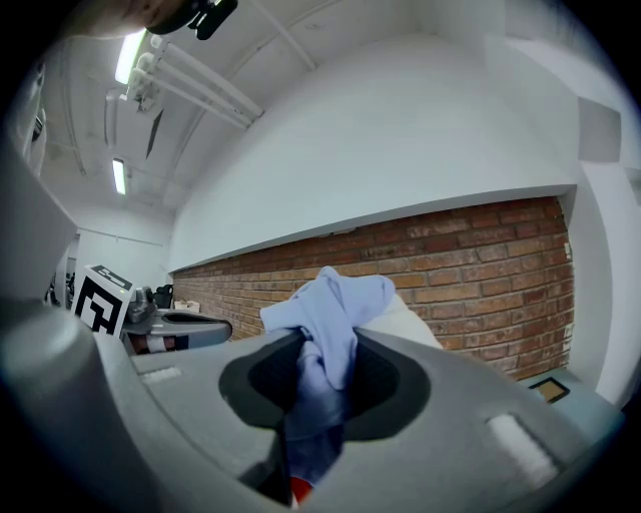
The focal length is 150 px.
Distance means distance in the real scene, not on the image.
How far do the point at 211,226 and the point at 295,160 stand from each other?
1.002 metres

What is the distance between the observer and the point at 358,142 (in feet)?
1.739

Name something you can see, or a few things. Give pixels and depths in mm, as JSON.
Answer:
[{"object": "cloth", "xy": [336, 312], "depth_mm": 102}]

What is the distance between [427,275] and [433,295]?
0.074m

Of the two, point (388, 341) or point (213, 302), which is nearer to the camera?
point (388, 341)

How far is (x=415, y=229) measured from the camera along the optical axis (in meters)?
0.515

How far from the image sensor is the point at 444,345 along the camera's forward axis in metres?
0.400

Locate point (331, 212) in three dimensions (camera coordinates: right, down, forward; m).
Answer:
(0.020, -0.144, 0.548)

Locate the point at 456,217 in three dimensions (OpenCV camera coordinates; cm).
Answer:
(47.1, -12.3, 44.1)

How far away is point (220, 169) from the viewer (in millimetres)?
1327

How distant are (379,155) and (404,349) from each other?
0.594 m

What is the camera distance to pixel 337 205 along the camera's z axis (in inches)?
21.21

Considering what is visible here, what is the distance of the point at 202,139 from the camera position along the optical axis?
54.16 inches

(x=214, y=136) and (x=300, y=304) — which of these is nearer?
(x=300, y=304)

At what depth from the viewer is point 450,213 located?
45.3 centimetres

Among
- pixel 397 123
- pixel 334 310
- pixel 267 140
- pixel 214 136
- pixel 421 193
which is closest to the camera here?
pixel 334 310

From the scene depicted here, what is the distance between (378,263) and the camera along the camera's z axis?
0.571 m

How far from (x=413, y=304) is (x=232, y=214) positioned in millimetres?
1165
